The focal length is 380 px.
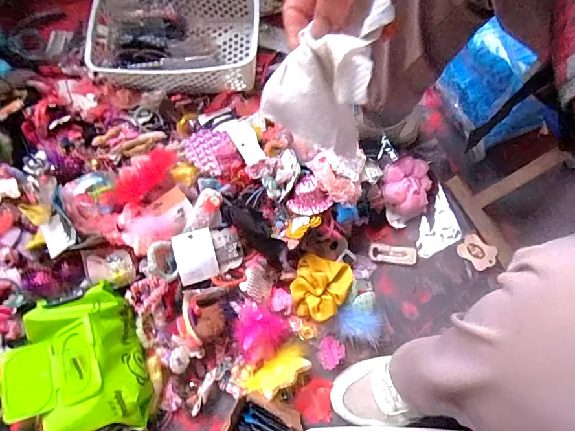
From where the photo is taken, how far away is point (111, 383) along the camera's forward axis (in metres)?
0.474

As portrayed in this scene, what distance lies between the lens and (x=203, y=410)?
0.525 m

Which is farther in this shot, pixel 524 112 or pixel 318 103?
pixel 524 112

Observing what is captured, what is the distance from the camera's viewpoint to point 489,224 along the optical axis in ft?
2.042

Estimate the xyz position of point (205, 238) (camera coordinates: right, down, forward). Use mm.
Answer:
(-122, 34, 559)

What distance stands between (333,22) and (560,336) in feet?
0.686

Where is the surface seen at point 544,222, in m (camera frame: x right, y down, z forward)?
(0.407, 0.012, 0.595)

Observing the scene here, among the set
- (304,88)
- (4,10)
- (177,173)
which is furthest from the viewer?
(4,10)

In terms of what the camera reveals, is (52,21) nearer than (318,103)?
No

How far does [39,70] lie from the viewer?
2.390ft

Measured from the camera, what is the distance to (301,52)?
23.8 cm

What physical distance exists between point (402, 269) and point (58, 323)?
515mm

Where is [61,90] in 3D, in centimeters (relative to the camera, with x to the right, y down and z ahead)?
(-43.2, -23.8, 71.7)

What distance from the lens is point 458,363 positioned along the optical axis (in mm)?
254

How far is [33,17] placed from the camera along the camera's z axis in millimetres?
791

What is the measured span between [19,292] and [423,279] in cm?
62.4

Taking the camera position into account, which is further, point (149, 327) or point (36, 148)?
point (36, 148)

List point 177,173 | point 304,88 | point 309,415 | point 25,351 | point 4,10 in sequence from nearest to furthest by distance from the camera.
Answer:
1. point 304,88
2. point 25,351
3. point 309,415
4. point 177,173
5. point 4,10

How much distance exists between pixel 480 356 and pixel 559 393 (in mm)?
48

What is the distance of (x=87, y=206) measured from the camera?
1.794 feet

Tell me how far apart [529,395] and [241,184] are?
0.480 metres

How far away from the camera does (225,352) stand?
568 mm

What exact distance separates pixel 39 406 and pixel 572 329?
562mm
